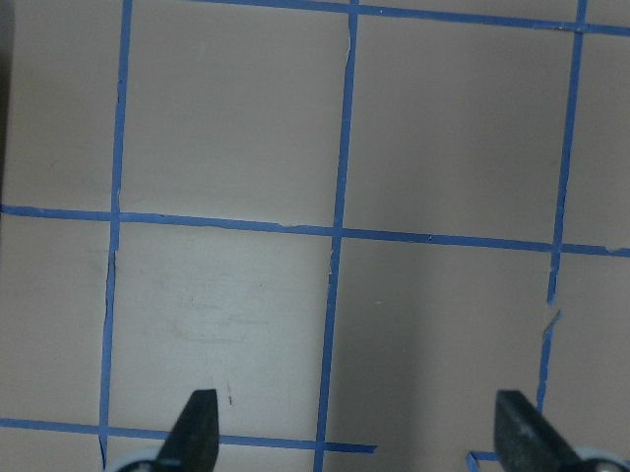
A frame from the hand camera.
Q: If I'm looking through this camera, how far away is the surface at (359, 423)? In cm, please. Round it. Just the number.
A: 51
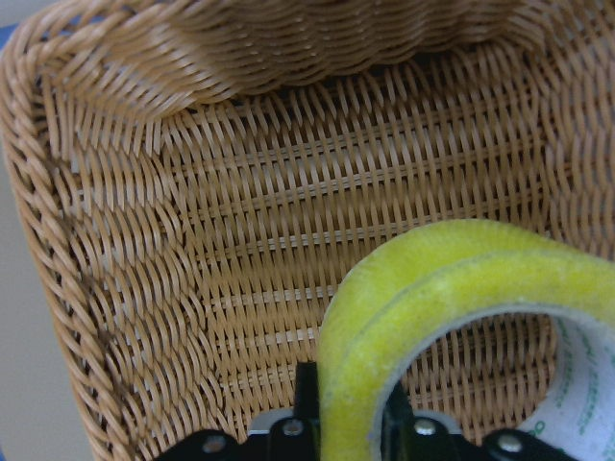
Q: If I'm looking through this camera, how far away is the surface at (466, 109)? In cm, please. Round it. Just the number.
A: 22
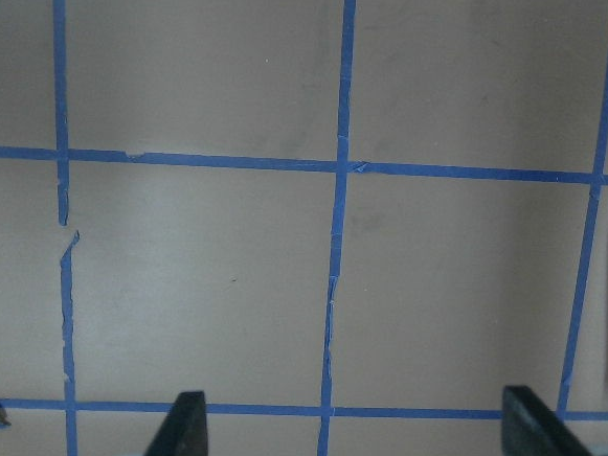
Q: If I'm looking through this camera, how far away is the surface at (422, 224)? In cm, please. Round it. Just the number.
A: 44
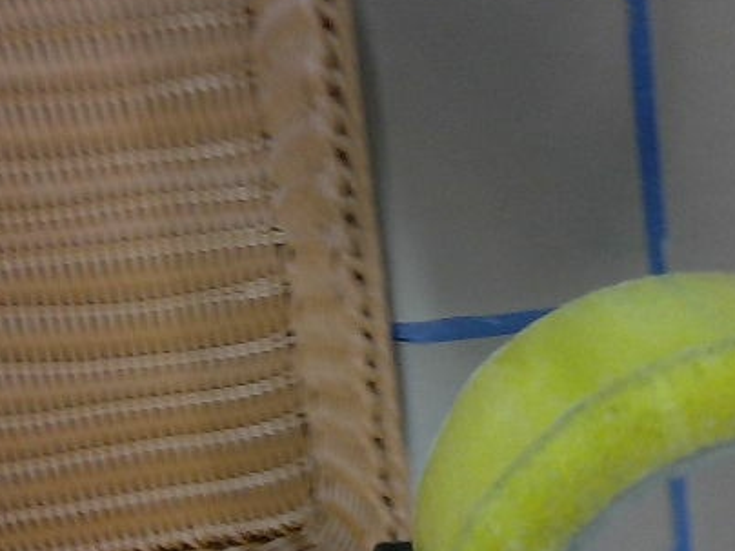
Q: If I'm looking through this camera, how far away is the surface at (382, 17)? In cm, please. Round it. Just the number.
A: 36
